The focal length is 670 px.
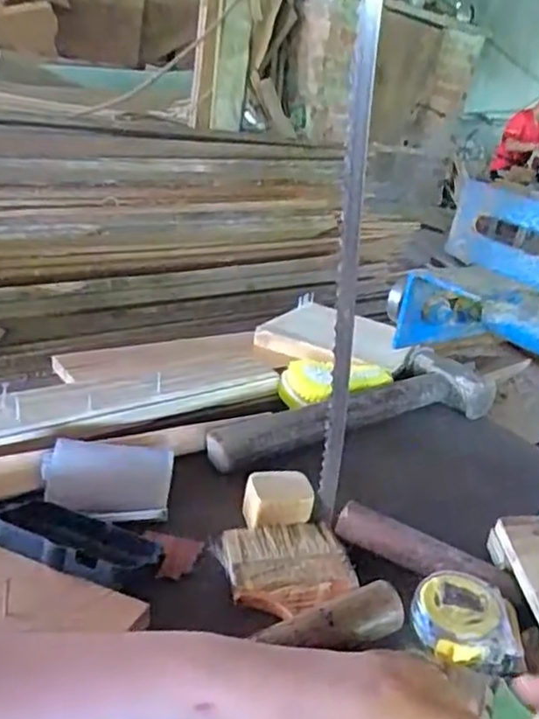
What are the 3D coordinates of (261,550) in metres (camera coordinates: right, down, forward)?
(-0.004, 0.141, 0.497)

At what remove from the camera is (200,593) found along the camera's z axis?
0.469 metres

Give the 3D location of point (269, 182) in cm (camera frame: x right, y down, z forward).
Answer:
(0.8, -53.6, 206.9)

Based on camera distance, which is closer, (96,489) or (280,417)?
(96,489)

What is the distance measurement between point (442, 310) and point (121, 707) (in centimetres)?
27.2

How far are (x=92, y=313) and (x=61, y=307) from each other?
72 mm

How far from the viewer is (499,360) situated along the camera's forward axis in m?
2.451

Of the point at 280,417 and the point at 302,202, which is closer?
the point at 280,417

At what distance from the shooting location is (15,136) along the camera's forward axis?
1.725 m

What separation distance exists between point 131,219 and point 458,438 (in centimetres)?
125.0

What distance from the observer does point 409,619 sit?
1.479 feet

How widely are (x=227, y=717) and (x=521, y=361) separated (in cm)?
235.5

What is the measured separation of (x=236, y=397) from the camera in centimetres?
69.9

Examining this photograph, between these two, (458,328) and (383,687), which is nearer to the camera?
(383,687)

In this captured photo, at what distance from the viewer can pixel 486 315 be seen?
15.30 inches

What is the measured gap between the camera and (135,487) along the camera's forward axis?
0.544 meters

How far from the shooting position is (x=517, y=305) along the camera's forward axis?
0.371 meters

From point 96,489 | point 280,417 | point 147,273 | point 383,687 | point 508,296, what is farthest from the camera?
point 147,273

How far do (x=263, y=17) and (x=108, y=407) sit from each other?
7.755 ft

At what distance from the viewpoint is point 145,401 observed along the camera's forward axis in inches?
25.24

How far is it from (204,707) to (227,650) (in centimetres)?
3.1

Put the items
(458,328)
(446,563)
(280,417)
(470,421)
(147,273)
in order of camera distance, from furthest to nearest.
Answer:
(147,273) → (470,421) → (280,417) → (446,563) → (458,328)

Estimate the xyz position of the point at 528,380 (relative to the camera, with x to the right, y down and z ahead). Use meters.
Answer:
(1.017, 0.086, 2.515)
